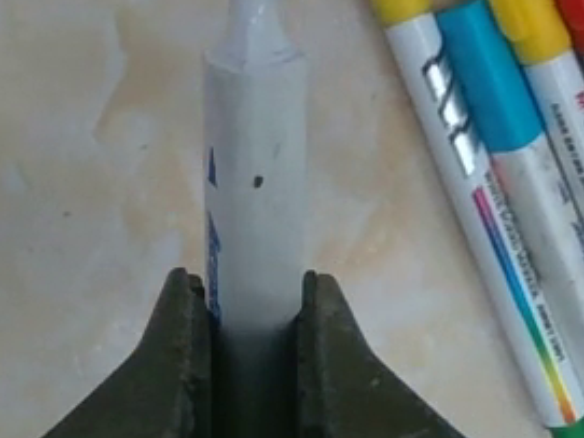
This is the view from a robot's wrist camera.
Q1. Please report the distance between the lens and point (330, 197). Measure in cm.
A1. 20.1

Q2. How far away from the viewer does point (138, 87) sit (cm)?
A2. 19.6

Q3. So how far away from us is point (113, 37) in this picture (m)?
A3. 0.193

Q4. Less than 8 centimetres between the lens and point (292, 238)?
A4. No

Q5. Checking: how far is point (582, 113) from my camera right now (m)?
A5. 0.184

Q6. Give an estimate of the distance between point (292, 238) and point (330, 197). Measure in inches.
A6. 3.4

